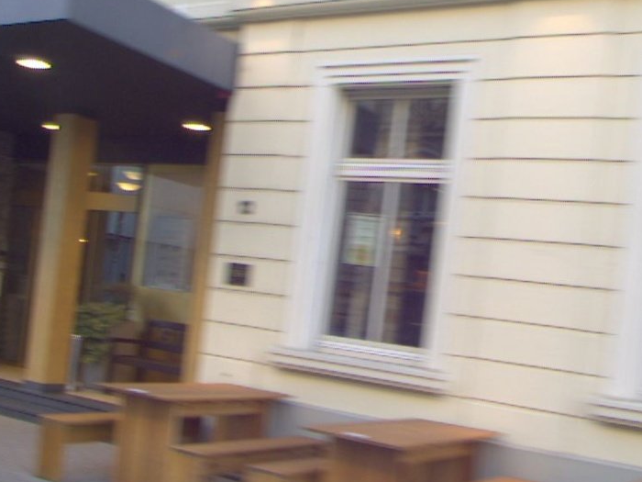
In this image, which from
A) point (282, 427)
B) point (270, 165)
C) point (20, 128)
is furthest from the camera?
point (20, 128)

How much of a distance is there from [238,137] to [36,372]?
368cm

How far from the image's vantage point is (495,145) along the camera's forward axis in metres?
6.97

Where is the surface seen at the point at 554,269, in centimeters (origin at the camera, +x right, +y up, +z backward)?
(172, -20, -655)

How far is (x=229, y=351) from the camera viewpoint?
8.28 metres

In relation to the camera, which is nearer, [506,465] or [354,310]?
[506,465]

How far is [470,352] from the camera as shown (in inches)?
272

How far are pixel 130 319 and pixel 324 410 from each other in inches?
166

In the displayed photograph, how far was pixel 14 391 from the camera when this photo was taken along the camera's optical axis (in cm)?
1026

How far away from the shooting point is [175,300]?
36.6 ft

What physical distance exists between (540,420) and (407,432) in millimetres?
1072

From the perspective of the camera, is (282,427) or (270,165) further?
(270,165)

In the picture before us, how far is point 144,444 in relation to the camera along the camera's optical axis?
6.85 meters

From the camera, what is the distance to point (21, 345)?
490 inches

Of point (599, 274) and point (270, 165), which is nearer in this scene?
point (599, 274)

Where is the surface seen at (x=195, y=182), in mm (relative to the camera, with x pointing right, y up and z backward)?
(-1483, 651, -11175)

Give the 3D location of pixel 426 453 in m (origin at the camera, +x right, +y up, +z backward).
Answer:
(0.71, -1.37, -5.94)

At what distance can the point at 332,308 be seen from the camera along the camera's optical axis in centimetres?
817

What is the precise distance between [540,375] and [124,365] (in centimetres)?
545

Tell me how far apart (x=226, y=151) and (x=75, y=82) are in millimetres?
1644

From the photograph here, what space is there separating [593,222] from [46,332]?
248 inches

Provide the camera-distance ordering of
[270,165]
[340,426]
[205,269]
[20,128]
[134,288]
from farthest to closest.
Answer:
[20,128] → [134,288] → [205,269] → [270,165] → [340,426]

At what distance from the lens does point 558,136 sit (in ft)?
21.9
